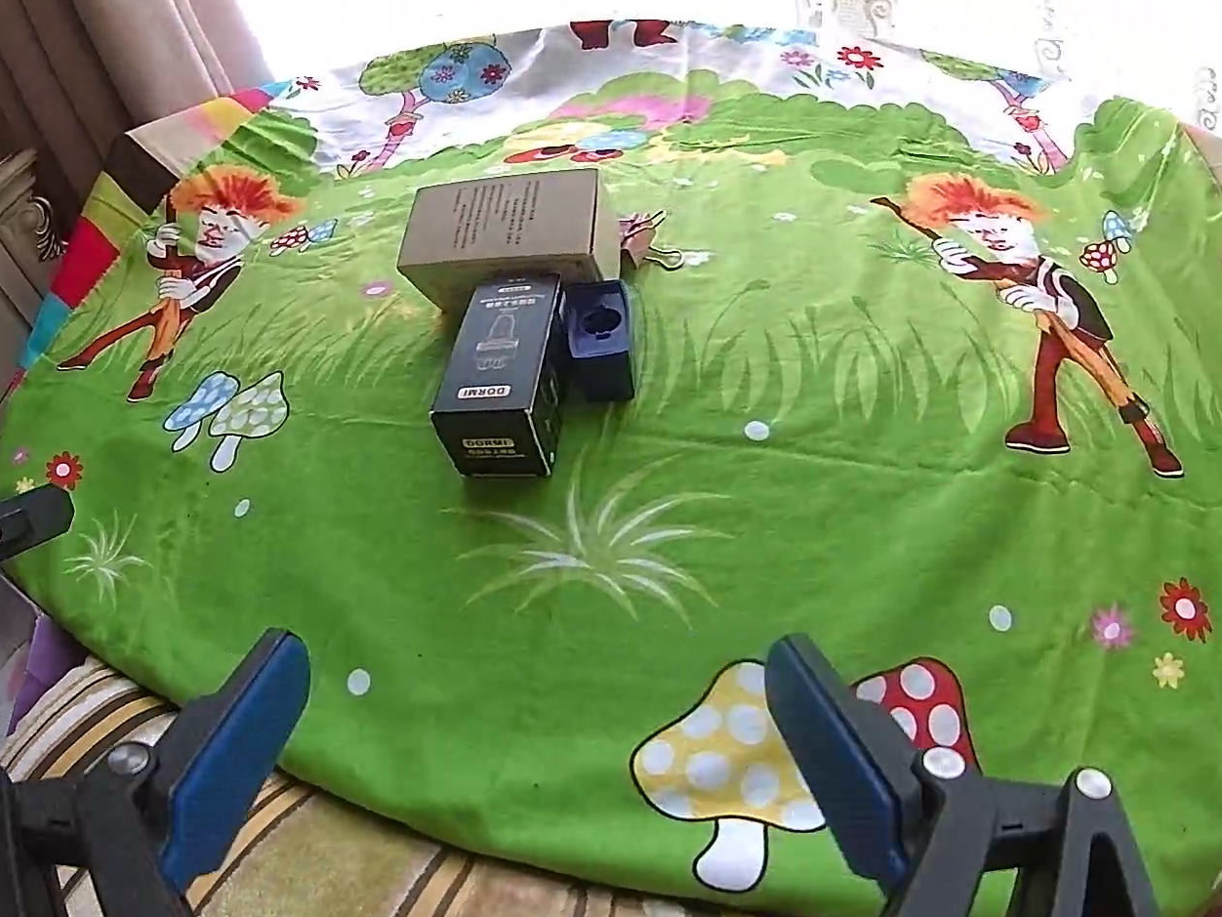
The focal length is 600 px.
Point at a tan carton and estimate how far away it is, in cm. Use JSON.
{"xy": [510, 234], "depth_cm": 25.5}
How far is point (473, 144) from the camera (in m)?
0.471
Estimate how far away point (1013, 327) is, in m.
0.229
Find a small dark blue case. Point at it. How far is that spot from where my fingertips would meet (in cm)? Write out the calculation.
Where the fingertips would meet: at (543, 629), depth: about 12.9 cm
Small dark blue case: at (600, 342), depth: about 24.0 cm
Forward = object depth - fingertip depth = 24.0 - 12.9 = 11.1 cm
Right of the fingertips: about 2.4 cm
Down from the fingertips: about -8.6 cm
Straight-line distance = sqrt(forward^2 + right^2 + down^2) = sqrt(11.1^2 + 2.4^2 + (-8.6)^2) = 14.2 cm
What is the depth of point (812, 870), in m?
0.122
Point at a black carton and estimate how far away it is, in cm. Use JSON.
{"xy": [506, 376], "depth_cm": 21.7}
